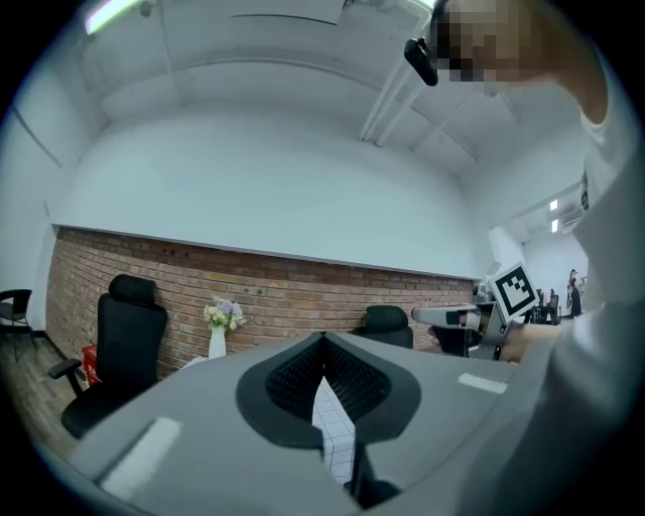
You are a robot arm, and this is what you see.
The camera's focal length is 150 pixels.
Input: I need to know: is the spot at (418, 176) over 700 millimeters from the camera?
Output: Yes
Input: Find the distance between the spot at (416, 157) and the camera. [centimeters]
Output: 162.5 centimeters
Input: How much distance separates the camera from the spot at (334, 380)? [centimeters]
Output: 8.8 centimeters
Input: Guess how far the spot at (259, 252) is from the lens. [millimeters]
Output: 840 millimeters
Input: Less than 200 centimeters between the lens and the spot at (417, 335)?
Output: Yes
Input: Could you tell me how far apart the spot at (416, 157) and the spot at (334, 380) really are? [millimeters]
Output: 2437 millimeters
